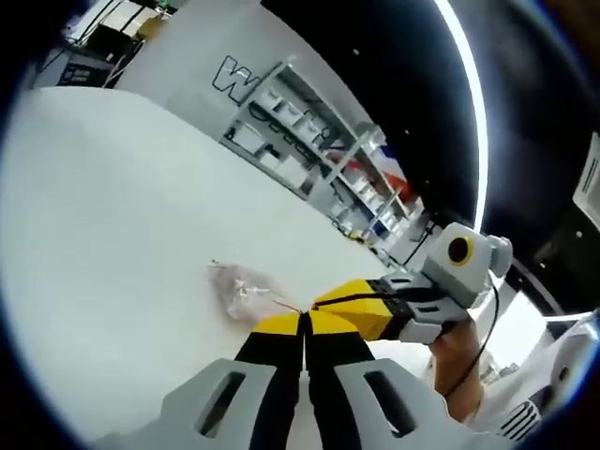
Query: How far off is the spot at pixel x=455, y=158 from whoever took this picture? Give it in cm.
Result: About 261.8 cm
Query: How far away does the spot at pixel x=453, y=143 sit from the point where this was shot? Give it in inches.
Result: About 92.8 in
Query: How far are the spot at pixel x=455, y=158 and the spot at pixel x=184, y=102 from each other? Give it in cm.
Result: About 432.5 cm
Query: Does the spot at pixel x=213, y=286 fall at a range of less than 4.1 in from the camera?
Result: No
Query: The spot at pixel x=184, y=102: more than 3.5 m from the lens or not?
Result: No
